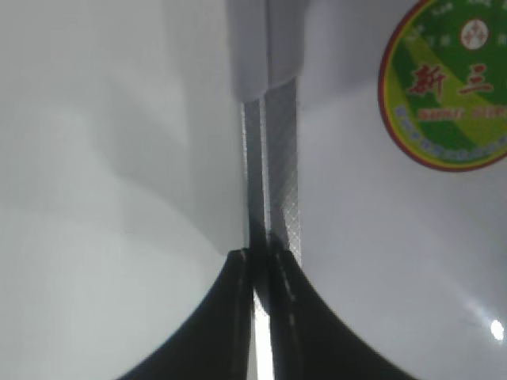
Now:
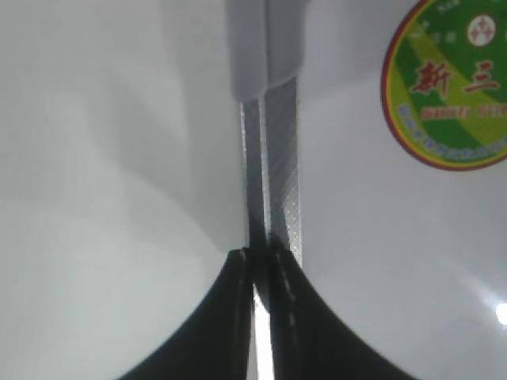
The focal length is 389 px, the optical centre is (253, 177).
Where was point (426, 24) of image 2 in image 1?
[421, 27]
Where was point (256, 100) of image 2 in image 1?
[257, 100]
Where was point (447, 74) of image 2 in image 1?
[443, 77]
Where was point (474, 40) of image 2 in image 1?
[467, 44]
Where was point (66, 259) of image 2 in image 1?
[62, 262]
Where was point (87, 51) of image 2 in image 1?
[88, 52]
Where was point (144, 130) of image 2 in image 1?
[144, 131]
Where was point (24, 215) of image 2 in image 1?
[21, 217]
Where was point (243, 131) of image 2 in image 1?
[243, 133]
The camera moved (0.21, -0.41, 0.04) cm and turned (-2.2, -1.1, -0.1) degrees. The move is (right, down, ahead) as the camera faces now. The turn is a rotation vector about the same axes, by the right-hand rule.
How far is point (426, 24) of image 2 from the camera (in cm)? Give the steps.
Match in image 1: (421, 27)
Lens distortion: small
Without the rotation = (421, 27) rotated by (2.2, 1.1, 0.1) degrees = (433, 8)
Shift in y = 8 - 24 = -16 px
Pixels from centre = 8 - 177 = -169 px
Depth = (focal length * move down - pixels from centre * move ahead) / shift = (389 * (-0.41) - (-169) * 0.04) / (-16) = (-159.49 - (-6.76)) / (-16) = -152.73 / (-16) = 9.5 cm
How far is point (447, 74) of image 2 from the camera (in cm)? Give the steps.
Match in image 1: (443, 77)
Lens distortion: small
Without the rotation = (443, 77) rotated by (2.2, 1.1, 0.1) degrees = (455, 60)
Shift in y = 60 - 74 = -14 px
Pixels from centre = 60 - 177 = -117 px
Depth = (focal length * move down - pixels from centre * move ahead) / shift = (389 * (-0.41) - (-117) * 0.04) / (-14) = (-159.49 - (-4.68)) / (-14) = -154.81 / (-14) = 11.1 cm
